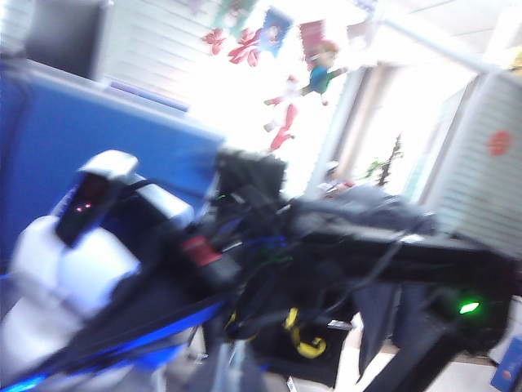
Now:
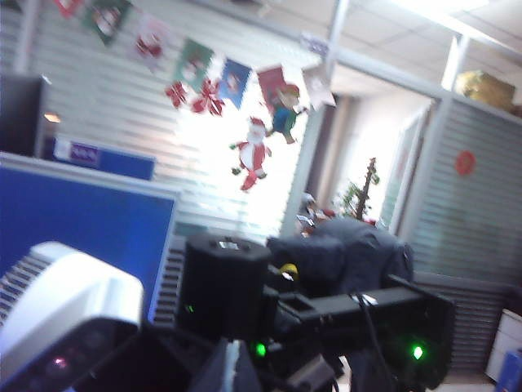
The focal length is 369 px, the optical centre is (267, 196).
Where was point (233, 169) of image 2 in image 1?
[266, 125]
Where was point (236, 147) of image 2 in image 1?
[271, 102]
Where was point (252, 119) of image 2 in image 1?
[289, 75]
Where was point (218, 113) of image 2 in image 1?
[255, 64]
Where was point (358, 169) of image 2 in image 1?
[383, 143]
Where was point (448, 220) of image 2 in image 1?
[472, 200]
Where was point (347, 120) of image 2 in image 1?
[380, 88]
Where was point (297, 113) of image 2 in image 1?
[336, 73]
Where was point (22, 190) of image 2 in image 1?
[79, 113]
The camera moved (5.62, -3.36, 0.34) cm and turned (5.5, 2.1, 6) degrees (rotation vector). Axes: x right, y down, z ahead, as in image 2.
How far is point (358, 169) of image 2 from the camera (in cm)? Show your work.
In image 1: (383, 143)
Lens distortion: small
Without the rotation = (383, 143) rotated by (-5.5, -2.1, -6) degrees = (363, 168)
Shift in x = 363 - 358 = 5 px, too small to triangulate
Depth ≈ 328.5 cm
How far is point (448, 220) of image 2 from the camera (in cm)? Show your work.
In image 1: (472, 200)
Lens distortion: small
Without the rotation = (472, 200) rotated by (-5.5, -2.1, -6) degrees = (456, 215)
Shift in x = 456 - 448 = 8 px, too small to triangulate
Depth ≈ 230.8 cm
